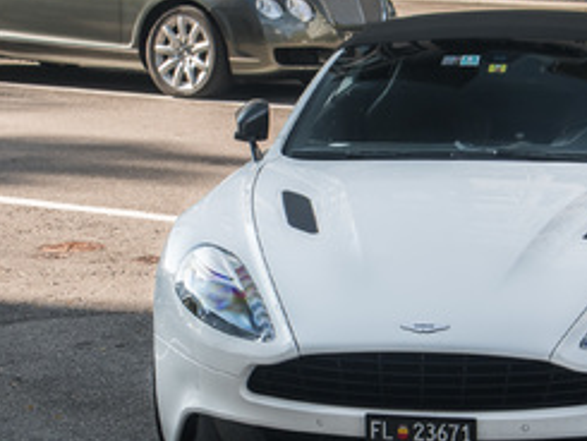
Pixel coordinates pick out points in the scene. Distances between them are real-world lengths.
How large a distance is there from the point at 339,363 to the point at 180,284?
2.59 feet

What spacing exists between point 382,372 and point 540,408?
18.6 inches

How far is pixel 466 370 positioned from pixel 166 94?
10767 mm

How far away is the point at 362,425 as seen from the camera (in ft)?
18.4

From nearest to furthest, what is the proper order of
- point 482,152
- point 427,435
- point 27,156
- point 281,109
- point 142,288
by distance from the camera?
point 427,435, point 482,152, point 142,288, point 27,156, point 281,109

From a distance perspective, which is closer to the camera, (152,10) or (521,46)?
(521,46)

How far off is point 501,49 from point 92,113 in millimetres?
7822

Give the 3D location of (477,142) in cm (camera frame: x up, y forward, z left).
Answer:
(29, 717, -69)

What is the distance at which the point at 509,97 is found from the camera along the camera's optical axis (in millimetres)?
7316

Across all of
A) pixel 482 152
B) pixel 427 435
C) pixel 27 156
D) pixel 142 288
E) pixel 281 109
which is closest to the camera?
pixel 427 435

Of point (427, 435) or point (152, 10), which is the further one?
point (152, 10)

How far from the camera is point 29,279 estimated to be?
9.46 meters

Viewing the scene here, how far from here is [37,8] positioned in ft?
54.4

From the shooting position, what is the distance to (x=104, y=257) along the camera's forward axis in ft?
32.5

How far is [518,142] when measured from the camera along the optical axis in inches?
281

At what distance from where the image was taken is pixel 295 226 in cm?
637

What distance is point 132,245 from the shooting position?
33.4ft

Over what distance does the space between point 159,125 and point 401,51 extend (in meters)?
6.84

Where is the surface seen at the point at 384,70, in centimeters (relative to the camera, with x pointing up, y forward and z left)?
(59, 759, -36)

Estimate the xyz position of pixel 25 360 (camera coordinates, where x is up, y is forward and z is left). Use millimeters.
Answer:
(-580, 7985, 1108)

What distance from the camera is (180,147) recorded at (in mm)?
13327

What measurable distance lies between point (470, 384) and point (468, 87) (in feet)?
6.73

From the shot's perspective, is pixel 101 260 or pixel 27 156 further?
pixel 27 156
